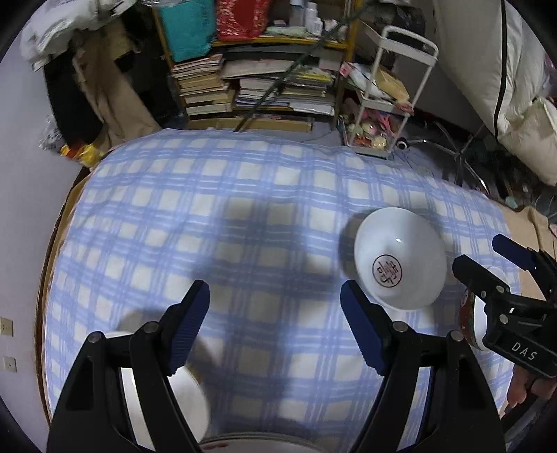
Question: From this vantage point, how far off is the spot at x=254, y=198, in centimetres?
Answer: That's 26.1 centimetres.

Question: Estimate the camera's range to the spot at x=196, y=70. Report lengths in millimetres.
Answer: It's roughly 607 millimetres from the lens.

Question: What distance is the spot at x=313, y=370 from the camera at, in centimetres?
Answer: I'd estimate 18.1 centimetres.

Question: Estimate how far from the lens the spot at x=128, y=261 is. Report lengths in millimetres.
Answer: 224 millimetres, roughly.

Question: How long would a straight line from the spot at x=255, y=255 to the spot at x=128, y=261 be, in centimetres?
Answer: Around 16.5 centimetres.

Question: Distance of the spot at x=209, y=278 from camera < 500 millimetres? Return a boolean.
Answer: true

